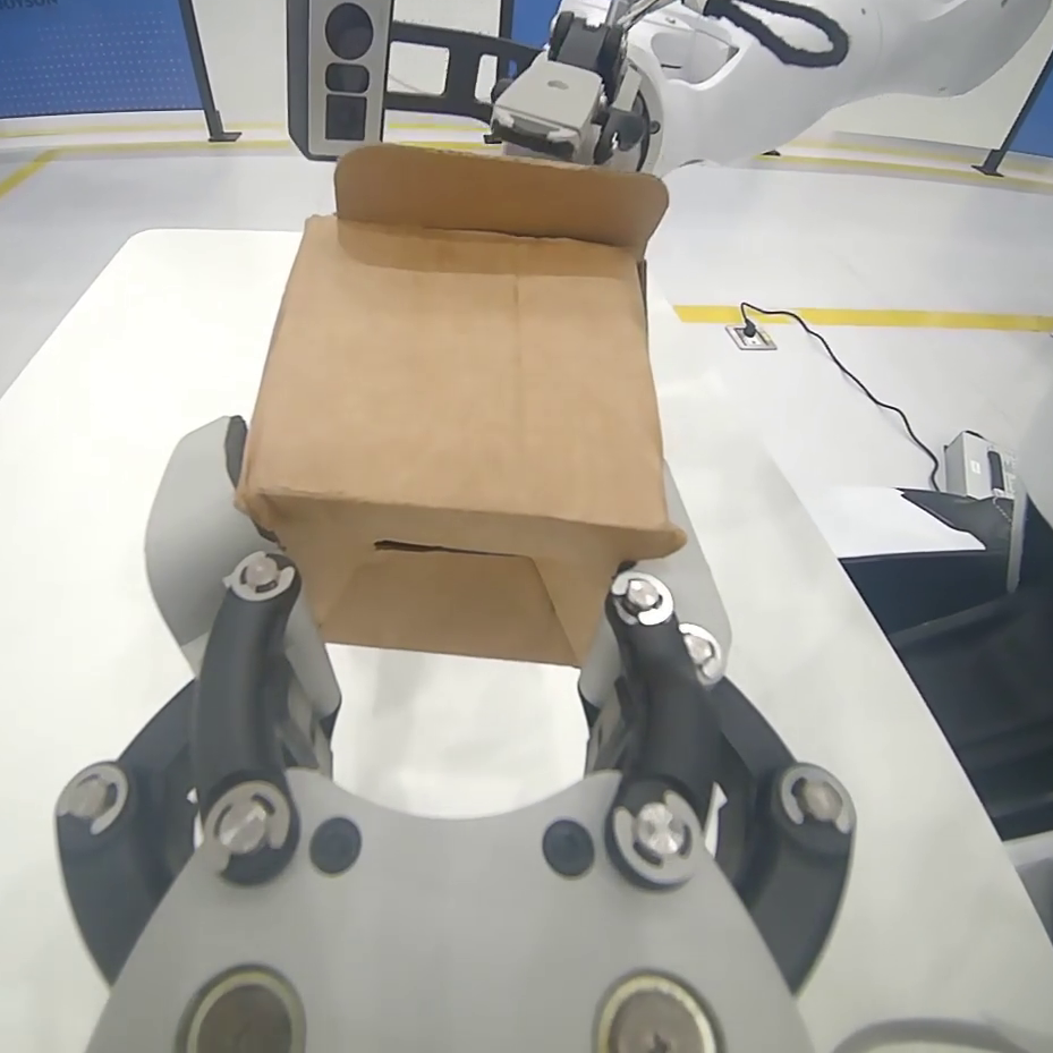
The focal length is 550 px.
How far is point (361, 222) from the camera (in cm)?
12.6
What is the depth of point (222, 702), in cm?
7.2
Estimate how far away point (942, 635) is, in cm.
60.4
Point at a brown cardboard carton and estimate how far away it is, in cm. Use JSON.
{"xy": [463, 391], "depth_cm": 10.4}
